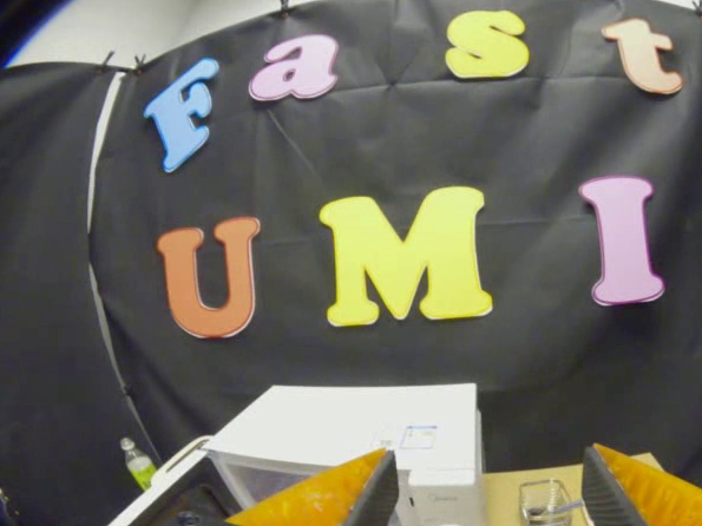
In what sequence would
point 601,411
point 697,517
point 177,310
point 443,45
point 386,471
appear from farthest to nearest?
point 177,310 > point 443,45 > point 601,411 > point 386,471 > point 697,517

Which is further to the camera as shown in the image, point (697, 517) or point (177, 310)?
point (177, 310)

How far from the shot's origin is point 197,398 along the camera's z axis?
0.974 m

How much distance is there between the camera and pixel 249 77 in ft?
2.852

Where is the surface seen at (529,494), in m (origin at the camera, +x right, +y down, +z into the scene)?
(0.293, 0.481, 0.507)

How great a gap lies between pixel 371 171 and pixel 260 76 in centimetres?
44.8

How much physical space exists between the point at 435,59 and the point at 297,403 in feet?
2.948

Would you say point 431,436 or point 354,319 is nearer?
point 431,436

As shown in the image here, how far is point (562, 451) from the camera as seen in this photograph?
0.694 metres

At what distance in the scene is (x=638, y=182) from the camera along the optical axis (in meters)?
0.625

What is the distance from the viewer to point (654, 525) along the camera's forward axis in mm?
50

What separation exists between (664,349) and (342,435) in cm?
73.1

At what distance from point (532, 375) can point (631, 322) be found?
266mm

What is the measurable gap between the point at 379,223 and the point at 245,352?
0.482m

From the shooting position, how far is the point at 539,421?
2.340 feet

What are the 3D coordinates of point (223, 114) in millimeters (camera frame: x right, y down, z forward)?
(-367, -440, 898)

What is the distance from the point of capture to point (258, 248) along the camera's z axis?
0.885 meters

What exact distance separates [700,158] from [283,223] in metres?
0.986

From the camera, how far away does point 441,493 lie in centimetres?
35.6

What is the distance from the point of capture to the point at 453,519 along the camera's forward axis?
1.171ft

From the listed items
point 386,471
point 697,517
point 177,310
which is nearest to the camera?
point 697,517

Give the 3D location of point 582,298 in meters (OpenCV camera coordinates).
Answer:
(0.480, 0.079, 0.680)

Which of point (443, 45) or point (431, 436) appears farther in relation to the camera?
point (443, 45)
